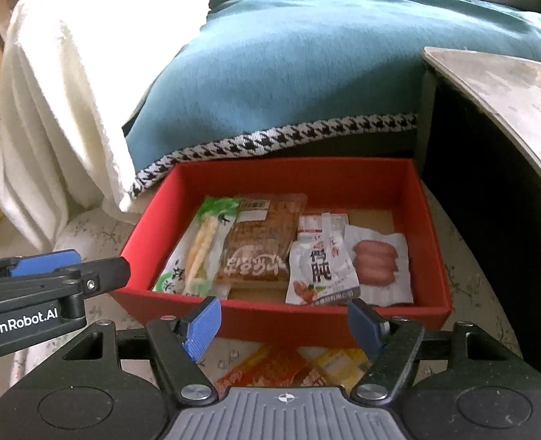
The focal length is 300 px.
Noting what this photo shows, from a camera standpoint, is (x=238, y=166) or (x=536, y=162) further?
(x=238, y=166)

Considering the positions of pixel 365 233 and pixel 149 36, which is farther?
pixel 149 36

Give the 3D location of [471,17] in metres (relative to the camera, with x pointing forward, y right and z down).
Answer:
(0.343, 0.347, -0.368)

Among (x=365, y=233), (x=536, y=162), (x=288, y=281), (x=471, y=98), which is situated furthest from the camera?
(x=365, y=233)

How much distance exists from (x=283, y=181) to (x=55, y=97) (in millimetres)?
287

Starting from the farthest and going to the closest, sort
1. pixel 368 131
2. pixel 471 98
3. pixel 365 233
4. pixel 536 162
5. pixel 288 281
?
pixel 368 131, pixel 365 233, pixel 288 281, pixel 471 98, pixel 536 162

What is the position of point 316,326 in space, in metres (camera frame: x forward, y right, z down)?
(0.200, 0.032, 0.075)

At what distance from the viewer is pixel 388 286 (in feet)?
0.821

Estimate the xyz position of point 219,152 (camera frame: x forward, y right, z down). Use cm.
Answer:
(32.3, -5.7, -7.5)

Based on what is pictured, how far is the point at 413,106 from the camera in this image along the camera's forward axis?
309 millimetres

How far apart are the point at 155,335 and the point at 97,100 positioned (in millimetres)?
282

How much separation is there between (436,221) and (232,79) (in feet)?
0.914

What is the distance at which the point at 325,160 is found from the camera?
311 millimetres

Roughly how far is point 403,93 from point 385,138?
0.216 ft

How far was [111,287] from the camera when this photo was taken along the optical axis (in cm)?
14.0

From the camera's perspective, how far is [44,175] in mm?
352

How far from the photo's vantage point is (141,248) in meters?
0.282

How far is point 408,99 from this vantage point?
0.302m

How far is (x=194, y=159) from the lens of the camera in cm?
34.4

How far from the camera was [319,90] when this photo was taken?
0.964ft

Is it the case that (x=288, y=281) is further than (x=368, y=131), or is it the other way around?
(x=368, y=131)

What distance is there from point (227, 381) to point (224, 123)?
25.1 centimetres

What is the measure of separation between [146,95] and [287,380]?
0.372 m
